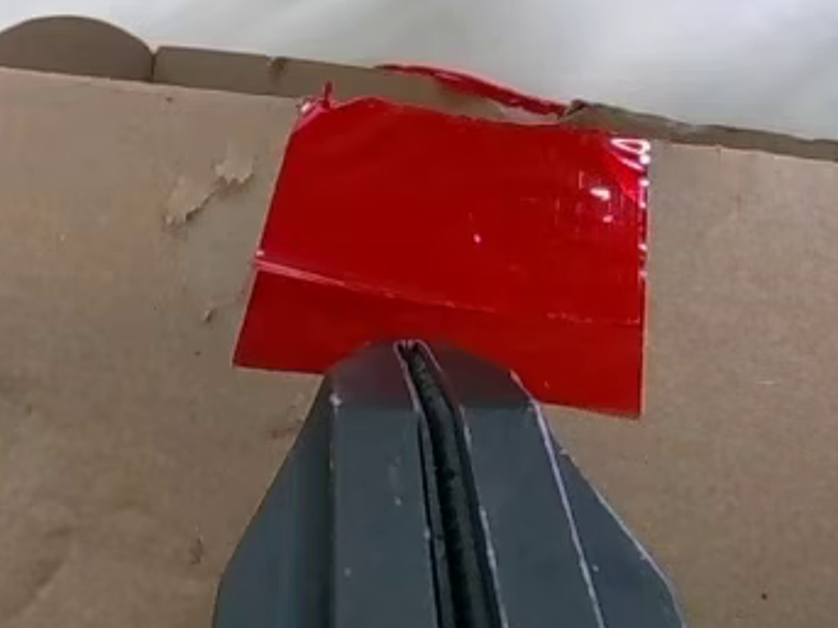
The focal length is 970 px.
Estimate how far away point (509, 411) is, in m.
0.077
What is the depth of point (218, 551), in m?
0.093
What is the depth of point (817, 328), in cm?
10.7
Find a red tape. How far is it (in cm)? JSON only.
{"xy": [458, 248], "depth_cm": 11.6}
